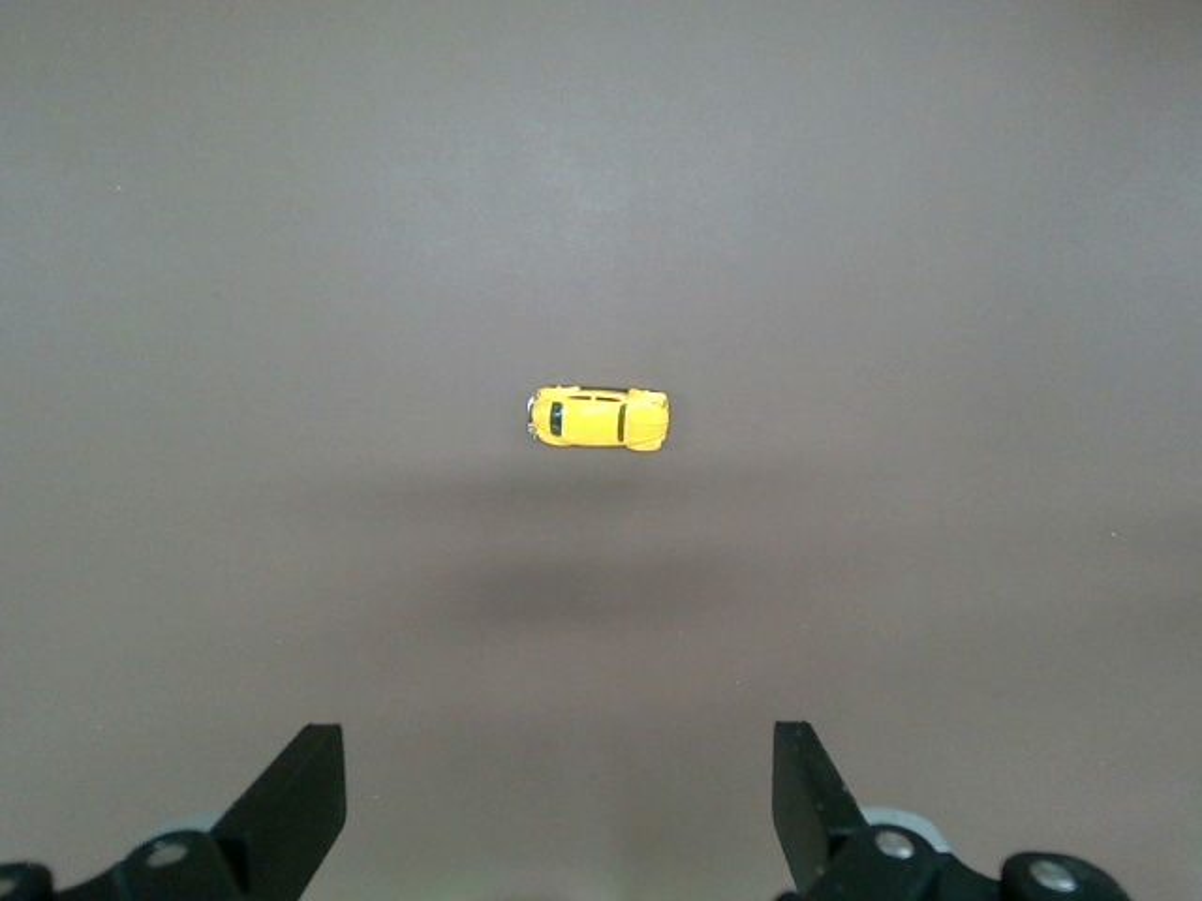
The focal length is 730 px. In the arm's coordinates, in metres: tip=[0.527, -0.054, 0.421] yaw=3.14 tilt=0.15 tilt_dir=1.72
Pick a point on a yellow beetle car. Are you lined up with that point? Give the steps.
Yellow beetle car: pixel (566, 413)
Going straight down, the gripper lands at: (580, 419)
Error right in the image ≈ -0.010 m
Error up in the image ≈ 0.005 m
Image right, in the arm's axes = (cos(yaw), sin(yaw)) = (cos(3.14), sin(3.14)) = (-1.000, 0.002)
Image up, in the arm's axes = (-sin(yaw), cos(yaw)) = (-0.002, -1.000)
Move = error right · image right + error up · image up = -0.010 · (-1.000, 0.002) + 0.005 · (-0.002, -1.000) = (0.010, -0.005) m
Goal = tip + move = (0.527, -0.054) + (0.010, -0.005) = (0.537, -0.059) m
Distance to move = √(0.010² + (-0.005)²) = 0.011 m
Lined up (within 0.02 m)? 0.011 < 0.02, so yes
